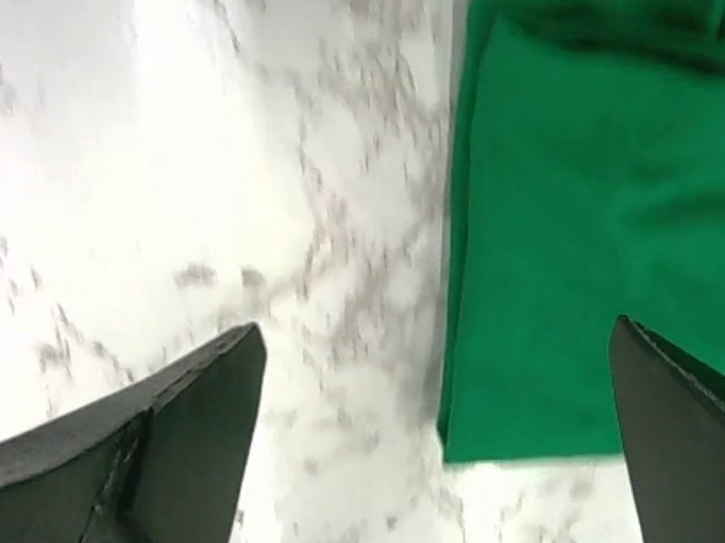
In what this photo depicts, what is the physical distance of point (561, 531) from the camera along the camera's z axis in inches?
13.81

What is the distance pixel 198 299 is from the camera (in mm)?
262

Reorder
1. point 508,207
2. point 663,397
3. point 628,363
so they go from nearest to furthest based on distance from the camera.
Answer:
point 663,397 → point 628,363 → point 508,207

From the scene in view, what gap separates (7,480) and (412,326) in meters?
0.211

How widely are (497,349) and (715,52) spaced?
0.429ft

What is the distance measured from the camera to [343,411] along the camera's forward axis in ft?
0.971

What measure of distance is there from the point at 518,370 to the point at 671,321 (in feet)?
0.201

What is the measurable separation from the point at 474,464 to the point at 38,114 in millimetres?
210

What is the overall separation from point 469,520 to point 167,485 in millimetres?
268

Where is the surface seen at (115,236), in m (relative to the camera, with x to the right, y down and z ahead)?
(-0.083, -0.012, 0.247)

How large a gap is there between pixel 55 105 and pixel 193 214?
5.3cm

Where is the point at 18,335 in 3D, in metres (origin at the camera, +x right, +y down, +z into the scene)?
(-0.123, 0.023, 0.264)

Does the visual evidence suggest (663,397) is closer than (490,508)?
Yes

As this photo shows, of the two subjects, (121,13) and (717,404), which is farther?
(121,13)

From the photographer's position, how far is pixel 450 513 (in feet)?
1.102

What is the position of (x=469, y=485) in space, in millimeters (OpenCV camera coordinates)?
(51, 101, 326)

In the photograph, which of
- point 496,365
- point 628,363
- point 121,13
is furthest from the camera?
point 496,365

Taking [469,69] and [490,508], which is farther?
[490,508]

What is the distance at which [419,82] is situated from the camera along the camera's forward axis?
0.226 metres

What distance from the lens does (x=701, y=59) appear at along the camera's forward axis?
203 millimetres

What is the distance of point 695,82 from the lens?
20.3 centimetres

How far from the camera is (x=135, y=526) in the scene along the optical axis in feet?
0.300

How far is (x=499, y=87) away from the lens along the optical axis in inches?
8.27
